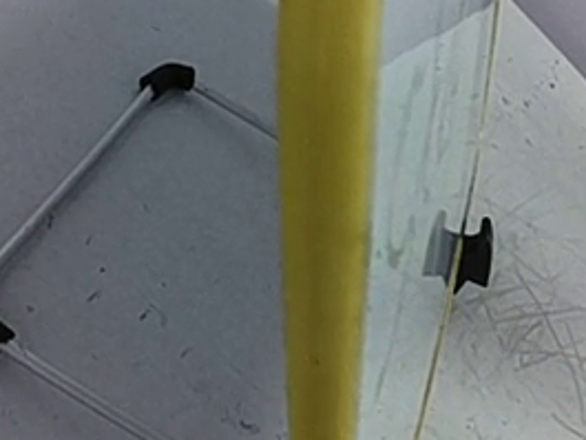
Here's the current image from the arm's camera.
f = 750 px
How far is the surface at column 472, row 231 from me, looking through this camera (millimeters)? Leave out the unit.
376

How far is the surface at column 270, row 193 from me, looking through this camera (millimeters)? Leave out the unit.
316

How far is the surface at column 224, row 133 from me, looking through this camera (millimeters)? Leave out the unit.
319

